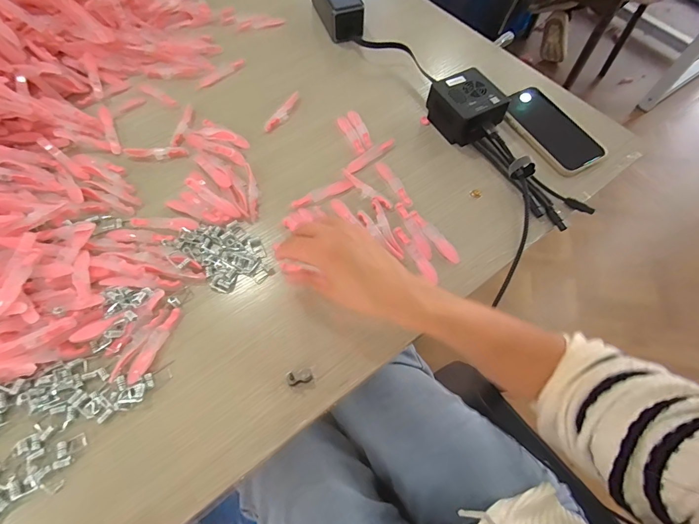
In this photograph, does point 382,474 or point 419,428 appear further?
point 382,474

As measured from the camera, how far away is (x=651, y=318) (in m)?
1.148

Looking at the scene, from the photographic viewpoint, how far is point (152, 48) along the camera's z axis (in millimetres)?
542

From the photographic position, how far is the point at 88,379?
341mm

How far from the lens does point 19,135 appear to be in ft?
1.495

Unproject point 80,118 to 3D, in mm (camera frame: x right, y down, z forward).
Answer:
(-352, -189, 474)

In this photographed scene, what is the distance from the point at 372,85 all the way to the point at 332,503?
535mm

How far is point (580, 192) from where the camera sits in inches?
17.51

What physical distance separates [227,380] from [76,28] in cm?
55.1

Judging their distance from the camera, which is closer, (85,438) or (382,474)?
(85,438)

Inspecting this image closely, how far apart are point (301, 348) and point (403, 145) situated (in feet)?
0.955

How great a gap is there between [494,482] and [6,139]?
0.724m

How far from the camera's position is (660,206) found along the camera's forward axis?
1.415 meters

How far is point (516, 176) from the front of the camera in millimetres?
433

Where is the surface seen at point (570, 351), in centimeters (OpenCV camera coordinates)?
(19.1, 7.8, 31.3)

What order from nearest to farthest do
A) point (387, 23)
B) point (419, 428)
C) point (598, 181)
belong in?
point (419, 428), point (598, 181), point (387, 23)

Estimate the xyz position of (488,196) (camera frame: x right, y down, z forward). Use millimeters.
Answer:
(171, -80, 444)

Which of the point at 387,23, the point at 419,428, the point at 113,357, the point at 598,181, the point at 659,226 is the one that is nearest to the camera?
the point at 113,357

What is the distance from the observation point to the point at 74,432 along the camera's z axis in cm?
32.1

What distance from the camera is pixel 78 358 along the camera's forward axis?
34.6 cm

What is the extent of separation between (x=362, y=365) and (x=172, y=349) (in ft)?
0.616

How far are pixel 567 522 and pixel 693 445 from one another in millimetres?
289

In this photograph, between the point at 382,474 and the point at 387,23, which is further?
the point at 387,23
